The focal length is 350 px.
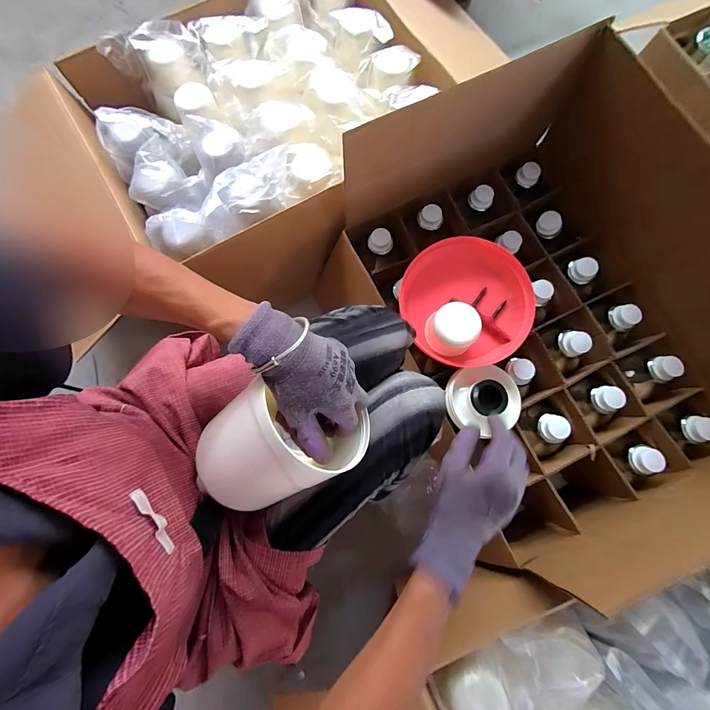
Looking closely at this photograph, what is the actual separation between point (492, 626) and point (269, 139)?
3.044ft

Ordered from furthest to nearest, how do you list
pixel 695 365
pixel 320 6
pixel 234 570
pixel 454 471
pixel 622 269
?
pixel 320 6
pixel 622 269
pixel 695 365
pixel 234 570
pixel 454 471

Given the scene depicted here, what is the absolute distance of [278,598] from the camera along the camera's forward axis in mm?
405

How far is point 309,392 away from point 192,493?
0.221 meters

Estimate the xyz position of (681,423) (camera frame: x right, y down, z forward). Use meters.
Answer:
(0.597, 0.125, 0.631)

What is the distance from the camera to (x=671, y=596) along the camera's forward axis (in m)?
0.506

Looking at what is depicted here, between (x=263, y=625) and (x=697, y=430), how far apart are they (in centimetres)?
76.4

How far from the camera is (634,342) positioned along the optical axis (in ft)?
2.248

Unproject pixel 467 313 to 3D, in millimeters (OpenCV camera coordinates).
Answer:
(188, -69, 577)

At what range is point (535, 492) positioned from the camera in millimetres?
707

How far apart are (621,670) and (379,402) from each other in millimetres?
532

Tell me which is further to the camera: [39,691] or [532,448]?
[532,448]

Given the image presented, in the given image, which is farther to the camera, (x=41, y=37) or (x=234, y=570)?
(x=41, y=37)

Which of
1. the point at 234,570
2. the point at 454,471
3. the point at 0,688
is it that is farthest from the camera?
the point at 234,570

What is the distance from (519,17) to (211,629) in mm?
1770

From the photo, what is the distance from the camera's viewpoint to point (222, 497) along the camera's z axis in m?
0.379

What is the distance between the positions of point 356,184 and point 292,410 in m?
0.443

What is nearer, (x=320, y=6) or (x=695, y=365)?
(x=695, y=365)

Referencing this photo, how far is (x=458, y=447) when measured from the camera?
0.366 m

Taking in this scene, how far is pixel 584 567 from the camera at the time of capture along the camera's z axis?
47.2cm

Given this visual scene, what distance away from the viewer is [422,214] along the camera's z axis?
692 mm

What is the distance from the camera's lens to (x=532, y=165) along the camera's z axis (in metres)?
0.701

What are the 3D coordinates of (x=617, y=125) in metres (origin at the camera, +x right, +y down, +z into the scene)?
(0.459, -0.401, 0.606)
